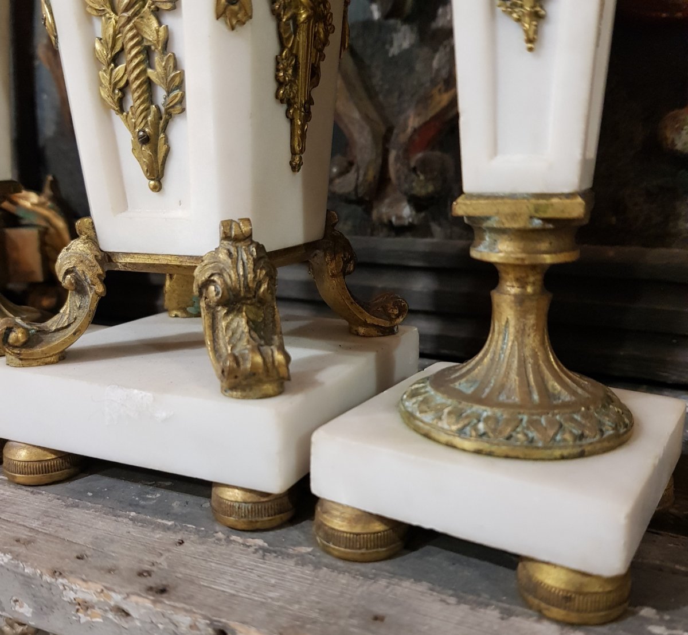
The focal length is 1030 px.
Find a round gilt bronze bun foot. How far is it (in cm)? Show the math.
Pixel: (572, 592)
Edges: (517, 581), (627, 604)
Size in the image = sqrt((627 - 517)**2 + (604 - 581)**2) = 112 px
Physical size ~ 2.6 cm
Distance = focal length * physical size / size in the image = 1030 * 2.6 / 112 = 23.9 cm
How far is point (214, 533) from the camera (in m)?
0.280
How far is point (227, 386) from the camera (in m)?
0.271
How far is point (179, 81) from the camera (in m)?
0.280
